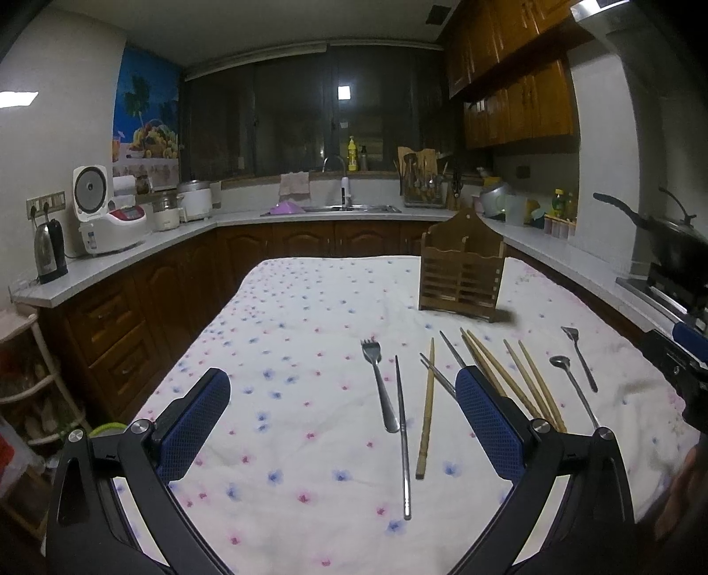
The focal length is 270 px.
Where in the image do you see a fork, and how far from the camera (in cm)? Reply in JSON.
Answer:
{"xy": [379, 381], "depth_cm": 31.0}

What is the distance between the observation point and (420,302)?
480 millimetres

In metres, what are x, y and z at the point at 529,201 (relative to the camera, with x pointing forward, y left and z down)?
(1.243, -1.089, -0.512)

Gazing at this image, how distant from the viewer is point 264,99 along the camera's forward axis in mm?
1796

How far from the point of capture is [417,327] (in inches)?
16.65

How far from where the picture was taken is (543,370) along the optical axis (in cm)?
28.9

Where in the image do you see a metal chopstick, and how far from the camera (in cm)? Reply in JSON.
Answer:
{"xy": [402, 433], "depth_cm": 23.4}

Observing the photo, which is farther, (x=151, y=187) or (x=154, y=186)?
(x=154, y=186)

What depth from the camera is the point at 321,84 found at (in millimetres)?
1738

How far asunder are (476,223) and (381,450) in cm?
40.7

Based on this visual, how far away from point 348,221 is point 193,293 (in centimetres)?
90.6

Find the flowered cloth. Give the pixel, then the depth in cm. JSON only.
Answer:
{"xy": [288, 336], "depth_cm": 40.5}

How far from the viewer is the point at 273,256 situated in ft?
5.003

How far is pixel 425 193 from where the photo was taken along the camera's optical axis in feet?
5.569

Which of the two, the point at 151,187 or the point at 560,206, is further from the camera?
the point at 151,187

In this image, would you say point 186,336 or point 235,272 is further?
point 235,272

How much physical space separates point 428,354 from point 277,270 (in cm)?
47.2

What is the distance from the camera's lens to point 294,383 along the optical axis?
1.014 feet

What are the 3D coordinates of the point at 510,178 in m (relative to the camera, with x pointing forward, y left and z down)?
(1.607, -1.248, -0.825)

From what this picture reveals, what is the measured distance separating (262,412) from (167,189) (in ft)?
7.392
